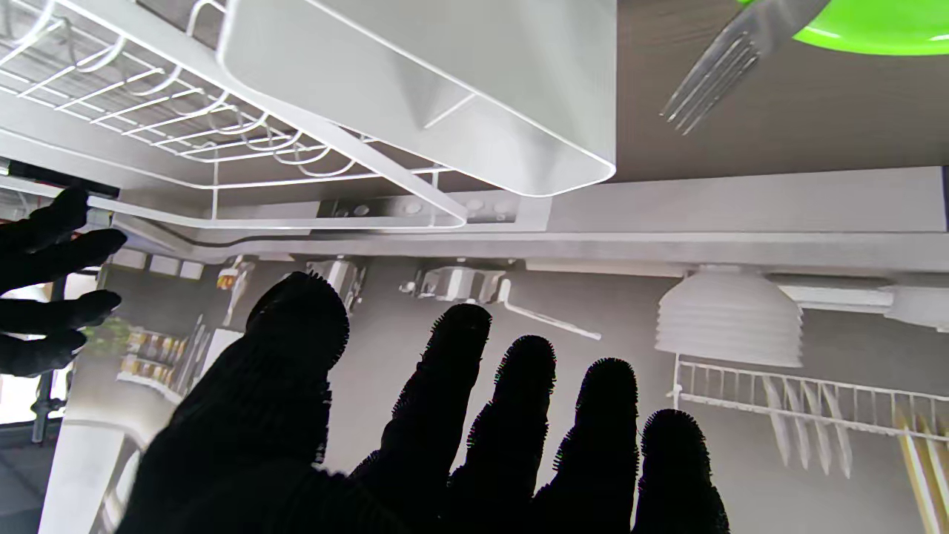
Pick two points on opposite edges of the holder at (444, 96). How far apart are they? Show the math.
Actual size ≈ 13.8 cm
Edge pixels: (268, 98), (614, 98)
Apparent size = 614 - 268 = 346 px
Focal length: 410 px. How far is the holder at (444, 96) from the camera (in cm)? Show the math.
Distance = focal length · actual size / apparent size = 410 · 13.8 / 346 = 16.4 cm
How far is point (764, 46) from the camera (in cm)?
14.0
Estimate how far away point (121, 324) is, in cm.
85.3
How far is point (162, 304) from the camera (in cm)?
85.9
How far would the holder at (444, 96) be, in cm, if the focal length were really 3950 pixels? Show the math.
Distance = focal length · actual size / apparent size = 3950 · 13.8 / 346 = 157.5 cm
